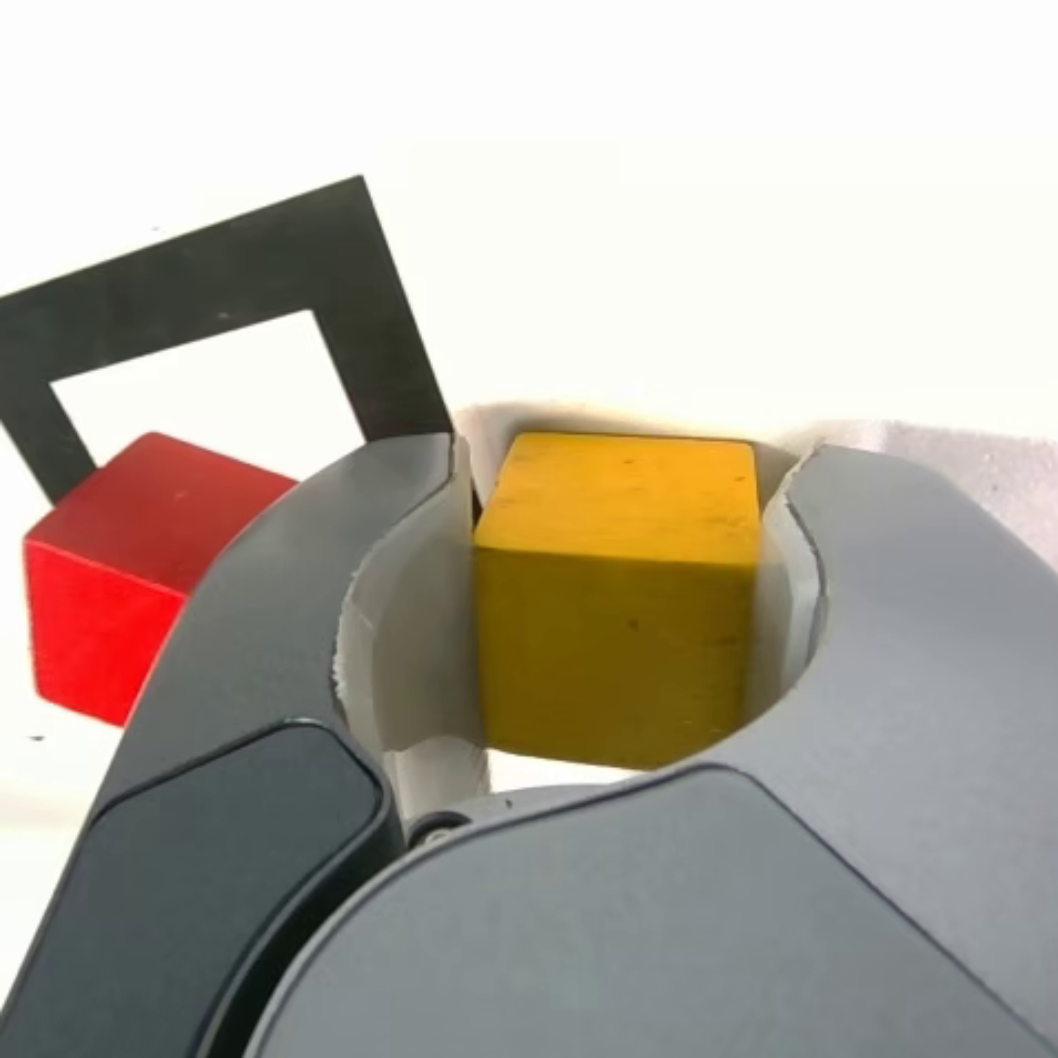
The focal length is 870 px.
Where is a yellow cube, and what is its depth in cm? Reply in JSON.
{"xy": [615, 542], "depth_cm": 11.6}
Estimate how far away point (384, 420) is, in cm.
16.0
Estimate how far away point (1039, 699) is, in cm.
6.6
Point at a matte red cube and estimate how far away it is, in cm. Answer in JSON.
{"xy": [116, 560], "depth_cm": 14.2}
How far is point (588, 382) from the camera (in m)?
0.15
